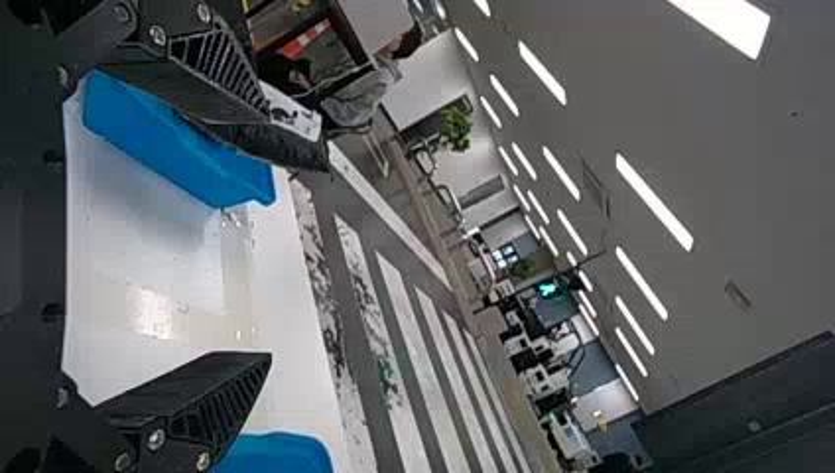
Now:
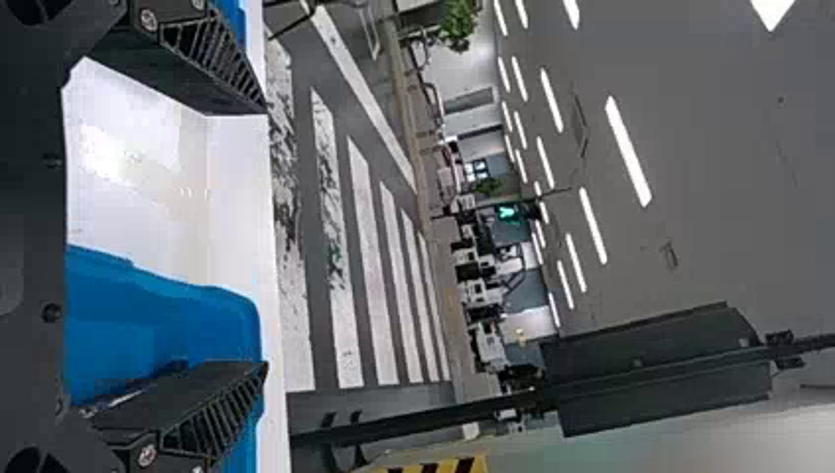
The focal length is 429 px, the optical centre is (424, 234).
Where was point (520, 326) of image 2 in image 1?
[596, 407]
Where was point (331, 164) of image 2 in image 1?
[365, 280]
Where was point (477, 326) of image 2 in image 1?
[549, 417]
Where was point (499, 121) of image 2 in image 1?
[515, 204]
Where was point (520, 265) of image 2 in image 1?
[576, 340]
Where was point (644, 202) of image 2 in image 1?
[688, 245]
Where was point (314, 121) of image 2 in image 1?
[341, 243]
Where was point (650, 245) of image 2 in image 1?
[710, 289]
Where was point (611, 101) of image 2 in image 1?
[620, 158]
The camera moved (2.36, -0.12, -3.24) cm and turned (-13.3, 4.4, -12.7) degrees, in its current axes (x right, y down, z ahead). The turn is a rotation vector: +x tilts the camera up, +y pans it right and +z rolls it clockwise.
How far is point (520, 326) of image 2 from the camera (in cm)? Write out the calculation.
Match in image 1: (596, 407)
Lens distortion: small
Without the rotation = (596, 407) rotated by (13.3, -4.4, 12.7) degrees = (521, 324)
Shift in y = 324 - 326 = -2 px, too small to triangulate
Estimated depth: about 878.0 cm
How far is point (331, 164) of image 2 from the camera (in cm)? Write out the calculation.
Match in image 1: (365, 280)
Lens distortion: small
Without the rotation = (365, 280) rotated by (13.3, -4.4, 12.7) degrees = (333, 163)
Shift in x = 333 - 331 = 2 px, too small to triangulate
Estimated depth: about 338.7 cm
